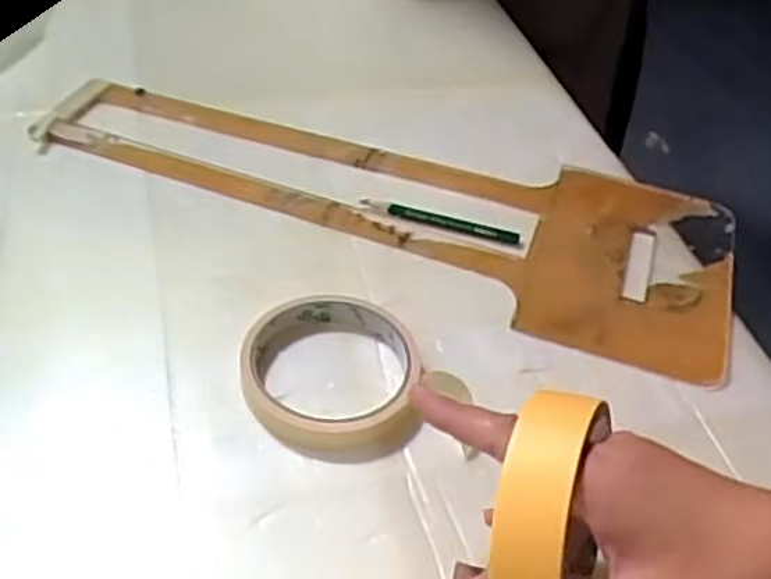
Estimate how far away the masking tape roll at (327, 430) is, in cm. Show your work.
Endpoints: (239, 369), (421, 369)
Physical span ≈ 9.4 cm
Span in pixels = 421 - 239 = 182 px
Focal length ≈ 820 px
Distance = focal length · physical span / span in pixels = 820 · 9.4 / 182 = 42.4 cm
